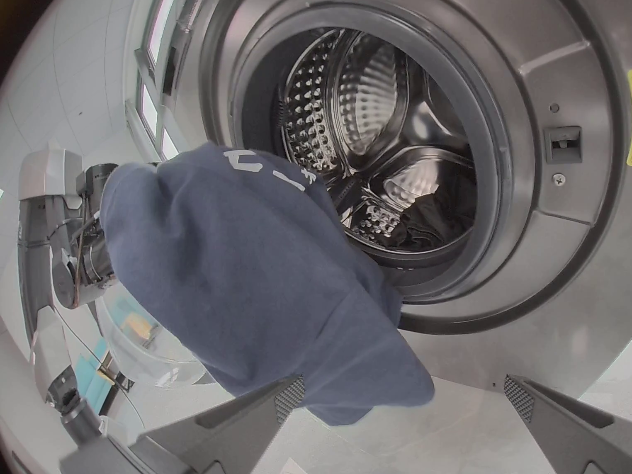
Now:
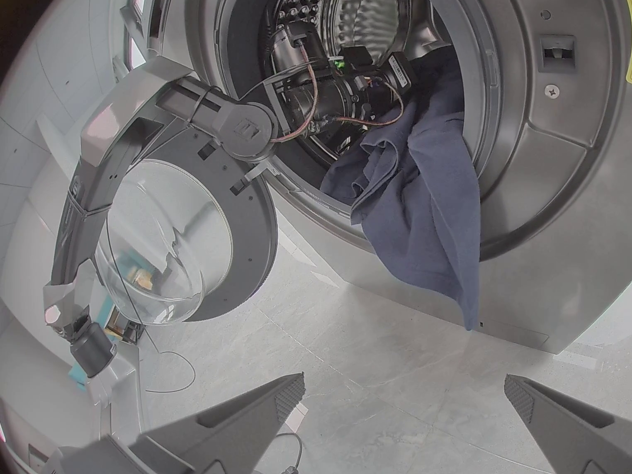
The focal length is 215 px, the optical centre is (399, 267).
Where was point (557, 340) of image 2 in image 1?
[572, 389]
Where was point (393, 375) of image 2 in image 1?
[405, 442]
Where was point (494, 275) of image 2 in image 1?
[506, 340]
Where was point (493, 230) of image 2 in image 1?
[504, 301]
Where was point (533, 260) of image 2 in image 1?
[544, 325]
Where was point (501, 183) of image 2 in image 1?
[511, 262]
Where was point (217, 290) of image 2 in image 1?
hidden
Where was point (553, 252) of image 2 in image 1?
[562, 317]
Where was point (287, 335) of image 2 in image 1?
hidden
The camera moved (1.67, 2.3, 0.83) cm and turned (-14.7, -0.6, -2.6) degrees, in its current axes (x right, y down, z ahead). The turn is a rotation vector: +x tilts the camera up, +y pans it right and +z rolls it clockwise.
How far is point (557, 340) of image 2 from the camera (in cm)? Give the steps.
Same point in image 1: (572, 389)
Lens distortion: too large to triangulate
Estimated depth ≈ 29.4 cm
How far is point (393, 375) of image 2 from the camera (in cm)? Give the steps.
Same point in image 1: (405, 442)
Lens distortion: too large to triangulate
Estimated depth ≈ 45.9 cm
